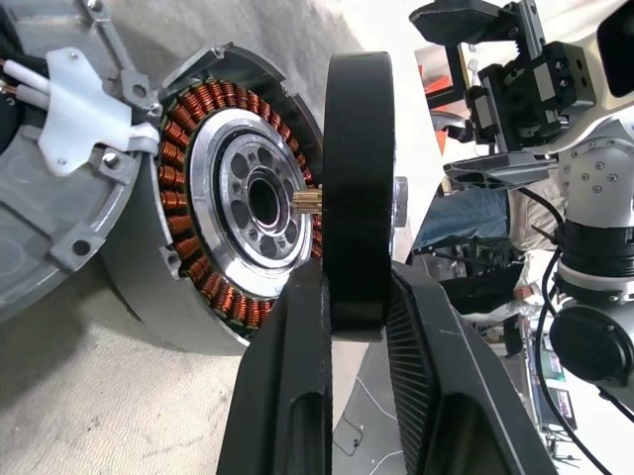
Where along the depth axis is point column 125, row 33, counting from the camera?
12.4 centimeters
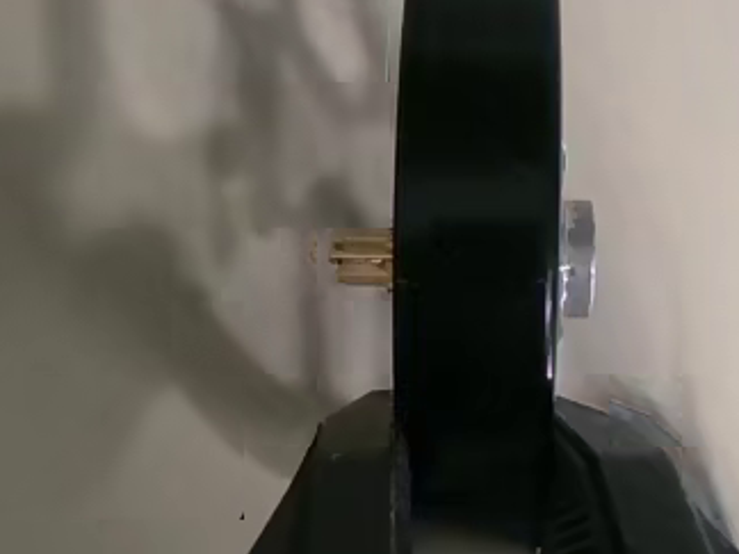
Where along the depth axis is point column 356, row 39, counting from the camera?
16.4 centimeters
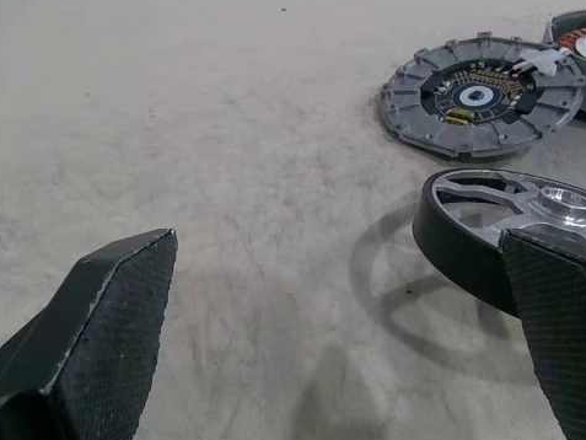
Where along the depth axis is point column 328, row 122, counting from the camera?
24.8 centimeters
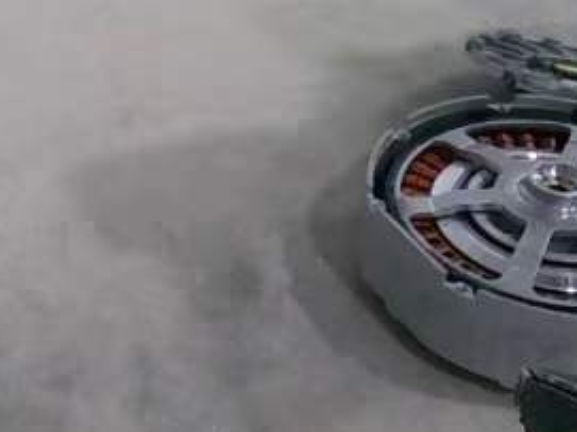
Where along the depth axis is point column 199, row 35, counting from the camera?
34.2 centimeters
